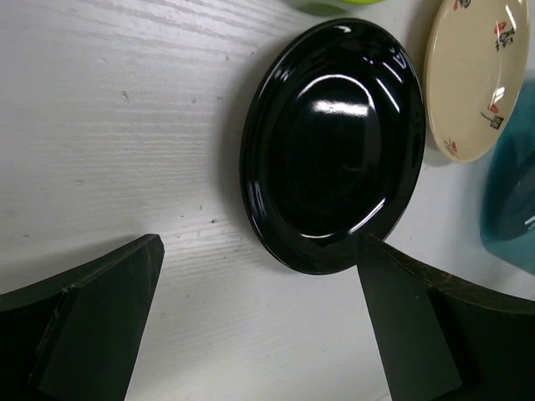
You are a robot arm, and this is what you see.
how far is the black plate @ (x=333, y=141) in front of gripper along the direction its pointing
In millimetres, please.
~76 mm.

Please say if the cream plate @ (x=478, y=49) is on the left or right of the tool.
Right.

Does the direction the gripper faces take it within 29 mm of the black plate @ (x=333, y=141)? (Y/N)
N.

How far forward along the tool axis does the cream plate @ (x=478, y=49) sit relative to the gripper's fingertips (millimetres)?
~192 mm.

